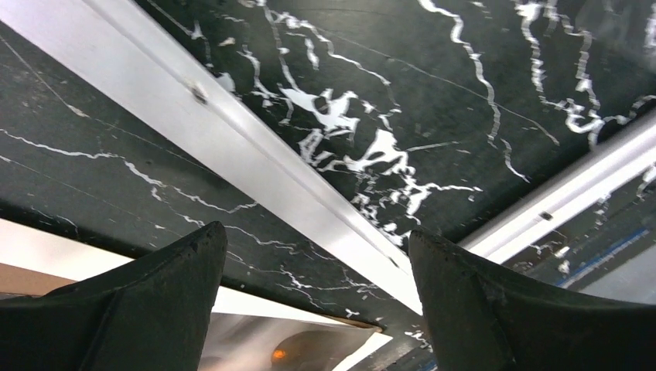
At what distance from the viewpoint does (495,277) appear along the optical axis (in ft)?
0.278

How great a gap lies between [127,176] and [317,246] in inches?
4.32

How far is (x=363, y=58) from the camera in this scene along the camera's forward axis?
139mm

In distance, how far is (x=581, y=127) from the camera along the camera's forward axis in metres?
0.207

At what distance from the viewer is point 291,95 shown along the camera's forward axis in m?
0.139

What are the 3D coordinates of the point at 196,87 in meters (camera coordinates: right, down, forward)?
(-0.046, -0.037, 0.122)

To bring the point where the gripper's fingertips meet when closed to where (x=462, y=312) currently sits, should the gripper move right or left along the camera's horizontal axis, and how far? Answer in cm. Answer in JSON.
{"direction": "right", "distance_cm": 4.2}

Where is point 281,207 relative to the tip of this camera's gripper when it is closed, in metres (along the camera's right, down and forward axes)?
(-0.018, -0.008, 0.020)

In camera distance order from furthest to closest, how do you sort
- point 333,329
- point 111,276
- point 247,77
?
1. point 333,329
2. point 247,77
3. point 111,276

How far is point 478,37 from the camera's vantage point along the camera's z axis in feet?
0.486

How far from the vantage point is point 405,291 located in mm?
256

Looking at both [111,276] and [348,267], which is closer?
[111,276]

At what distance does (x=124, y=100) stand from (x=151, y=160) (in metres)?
0.029

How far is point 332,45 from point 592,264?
15.12 inches

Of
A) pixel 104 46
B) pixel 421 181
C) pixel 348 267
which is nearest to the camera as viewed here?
pixel 104 46

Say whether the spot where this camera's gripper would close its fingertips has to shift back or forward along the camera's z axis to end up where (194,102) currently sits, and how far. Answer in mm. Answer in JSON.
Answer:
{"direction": "back", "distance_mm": 24}

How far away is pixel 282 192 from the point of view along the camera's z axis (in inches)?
6.41

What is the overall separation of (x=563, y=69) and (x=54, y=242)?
0.261m

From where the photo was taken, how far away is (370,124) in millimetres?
160

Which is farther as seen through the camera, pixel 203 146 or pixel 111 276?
pixel 203 146

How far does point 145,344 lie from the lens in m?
0.081

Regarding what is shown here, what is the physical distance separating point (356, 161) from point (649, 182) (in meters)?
0.276

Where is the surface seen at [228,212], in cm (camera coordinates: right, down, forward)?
(-4.7, 1.2, 16.8)

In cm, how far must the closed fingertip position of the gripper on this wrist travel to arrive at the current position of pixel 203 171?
5.7

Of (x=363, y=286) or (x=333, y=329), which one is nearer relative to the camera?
(x=363, y=286)

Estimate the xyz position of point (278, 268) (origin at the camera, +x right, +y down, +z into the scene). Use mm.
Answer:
(-26, 49, 206)

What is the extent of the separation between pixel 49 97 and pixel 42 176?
35 millimetres
